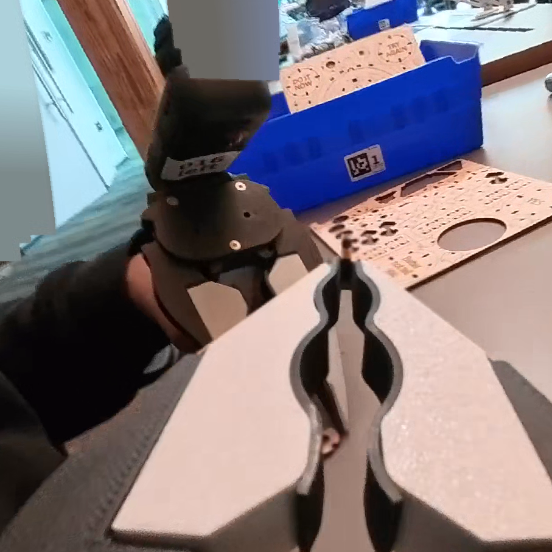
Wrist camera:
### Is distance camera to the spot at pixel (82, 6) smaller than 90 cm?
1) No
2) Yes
1) No

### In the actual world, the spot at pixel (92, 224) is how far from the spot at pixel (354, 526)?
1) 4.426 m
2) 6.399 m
1) 4.426 m

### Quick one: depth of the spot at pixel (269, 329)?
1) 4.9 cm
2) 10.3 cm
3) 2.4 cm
2) 10.3 cm

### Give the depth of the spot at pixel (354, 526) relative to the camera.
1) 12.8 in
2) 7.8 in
2) 7.8 in

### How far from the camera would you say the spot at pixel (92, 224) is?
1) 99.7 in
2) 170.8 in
2) 170.8 in

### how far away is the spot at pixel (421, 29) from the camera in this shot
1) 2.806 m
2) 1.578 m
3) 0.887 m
2) 1.578 m

